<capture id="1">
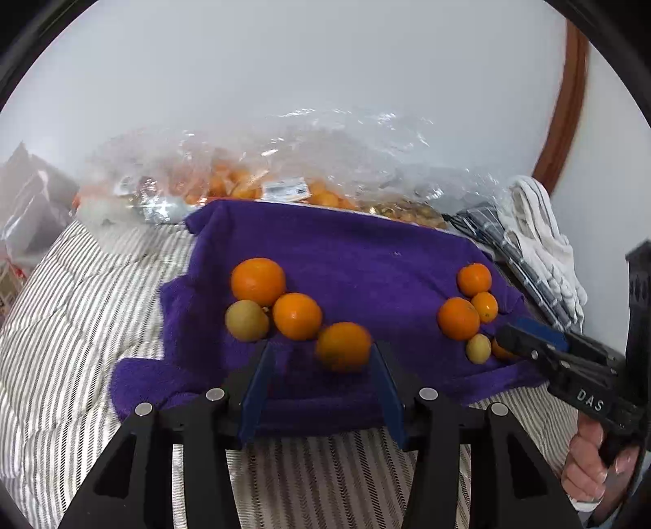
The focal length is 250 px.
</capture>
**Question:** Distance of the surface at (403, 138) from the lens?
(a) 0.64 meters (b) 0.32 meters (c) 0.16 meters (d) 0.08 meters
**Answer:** (b)

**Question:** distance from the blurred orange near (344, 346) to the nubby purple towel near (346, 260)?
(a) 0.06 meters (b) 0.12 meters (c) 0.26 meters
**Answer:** (b)

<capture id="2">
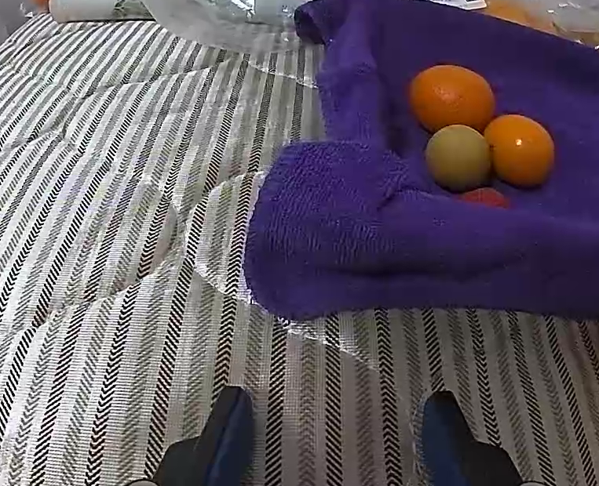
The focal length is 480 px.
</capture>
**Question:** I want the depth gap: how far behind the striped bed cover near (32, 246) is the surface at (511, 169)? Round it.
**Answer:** 0.03 meters

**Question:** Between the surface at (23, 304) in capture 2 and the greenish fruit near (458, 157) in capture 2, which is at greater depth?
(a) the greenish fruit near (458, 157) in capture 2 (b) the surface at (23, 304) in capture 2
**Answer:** (a)

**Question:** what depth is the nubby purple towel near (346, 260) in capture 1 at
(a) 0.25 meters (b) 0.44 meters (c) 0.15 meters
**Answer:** (a)

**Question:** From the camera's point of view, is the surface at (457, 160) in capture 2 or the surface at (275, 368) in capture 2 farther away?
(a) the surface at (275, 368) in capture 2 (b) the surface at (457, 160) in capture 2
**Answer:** (b)

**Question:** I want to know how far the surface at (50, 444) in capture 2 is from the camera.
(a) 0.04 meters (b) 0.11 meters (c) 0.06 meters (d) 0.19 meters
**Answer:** (b)

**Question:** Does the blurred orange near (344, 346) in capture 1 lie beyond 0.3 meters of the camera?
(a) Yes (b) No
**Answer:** (b)

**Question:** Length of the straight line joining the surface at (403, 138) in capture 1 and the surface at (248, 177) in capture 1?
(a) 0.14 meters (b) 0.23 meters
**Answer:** (b)

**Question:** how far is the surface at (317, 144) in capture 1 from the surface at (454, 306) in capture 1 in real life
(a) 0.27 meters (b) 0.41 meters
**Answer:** (a)

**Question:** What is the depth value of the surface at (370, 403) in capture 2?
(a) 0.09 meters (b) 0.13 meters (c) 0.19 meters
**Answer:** (b)

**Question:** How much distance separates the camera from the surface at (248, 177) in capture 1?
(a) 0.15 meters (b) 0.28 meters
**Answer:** (b)

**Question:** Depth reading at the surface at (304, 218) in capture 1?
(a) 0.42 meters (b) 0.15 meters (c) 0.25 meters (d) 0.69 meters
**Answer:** (c)

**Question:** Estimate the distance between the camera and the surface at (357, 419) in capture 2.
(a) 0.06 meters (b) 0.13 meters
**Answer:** (b)

